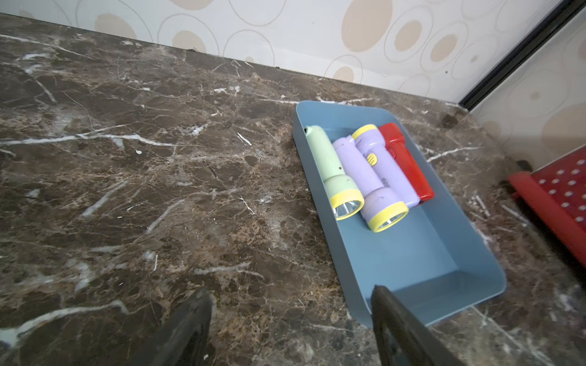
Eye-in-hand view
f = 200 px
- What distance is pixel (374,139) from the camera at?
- 28.8 centimetres
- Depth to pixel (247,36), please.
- 39.5 centimetres
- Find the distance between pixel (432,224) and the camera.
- 28.8 centimetres
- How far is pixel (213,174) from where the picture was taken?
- 23.5 centimetres
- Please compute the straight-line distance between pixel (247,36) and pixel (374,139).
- 30.6 centimetres
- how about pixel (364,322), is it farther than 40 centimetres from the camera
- no
